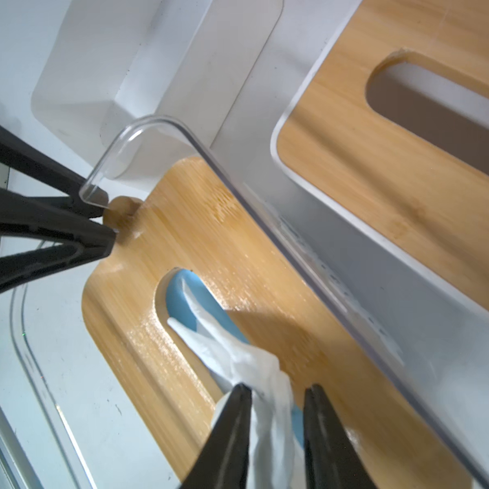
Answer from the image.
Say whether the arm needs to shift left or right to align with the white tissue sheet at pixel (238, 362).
My answer: left.

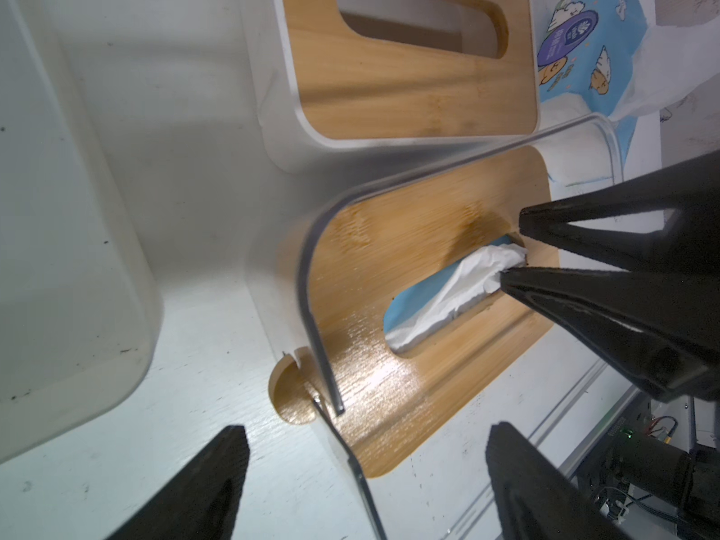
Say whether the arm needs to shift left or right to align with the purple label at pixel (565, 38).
My answer: right.

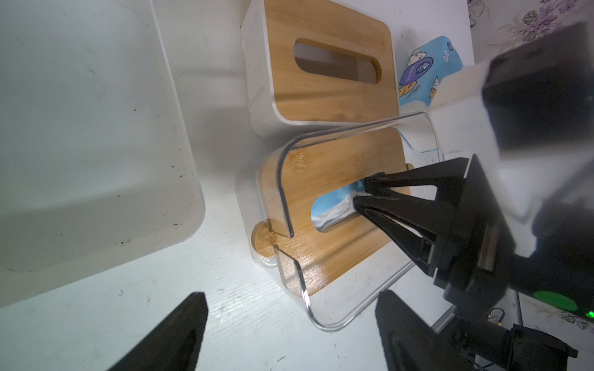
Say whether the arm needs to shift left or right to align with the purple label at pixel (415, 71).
My answer: right.

